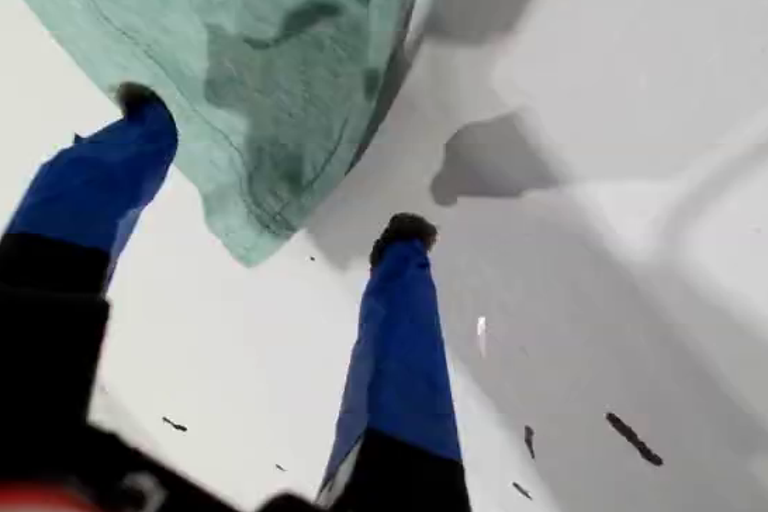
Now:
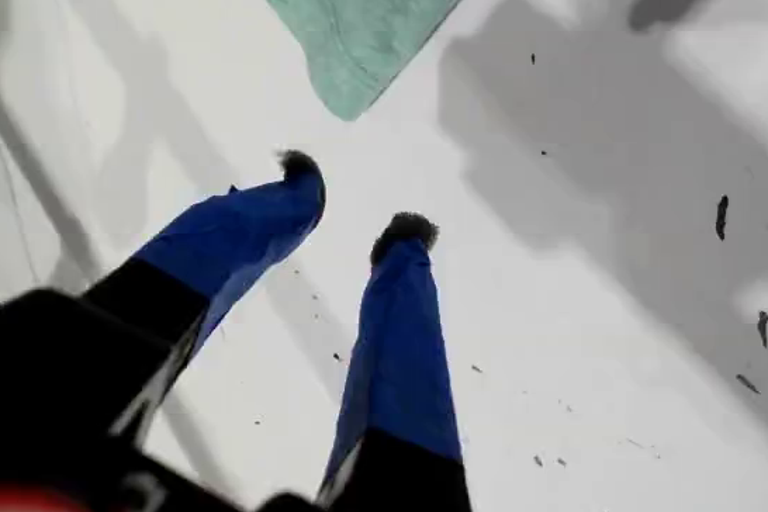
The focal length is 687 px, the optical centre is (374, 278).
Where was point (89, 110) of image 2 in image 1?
out of view
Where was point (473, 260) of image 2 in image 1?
[228, 361]
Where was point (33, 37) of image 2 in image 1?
out of view
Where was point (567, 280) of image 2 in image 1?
[315, 380]
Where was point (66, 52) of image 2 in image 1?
out of view
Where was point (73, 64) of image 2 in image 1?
out of view
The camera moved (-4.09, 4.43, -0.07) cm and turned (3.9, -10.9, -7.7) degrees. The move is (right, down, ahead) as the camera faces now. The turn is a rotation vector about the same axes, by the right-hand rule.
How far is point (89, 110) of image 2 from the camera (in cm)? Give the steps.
Match in image 1: out of view, so can't triangulate
Estimated depth ≈ 35.3 cm
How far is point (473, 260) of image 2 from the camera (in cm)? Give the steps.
Match in image 1: (228, 361)
Lens distortion: small
Without the rotation = (228, 361) rotated by (-3.9, 10.9, 7.7) degrees = (347, 395)
Parallax in y = 395 - 260 = 135 px
Pixels from centre = 395 - 278 = 117 px
Depth = (focal length · move down - pixels from centre · move ahead) / parallax = (687 · 4.43 - 117 · (-0.07)) / 135 = (3043.41 - (-8.19)) / 135 = 3051.6 / 135 = 22.6 cm
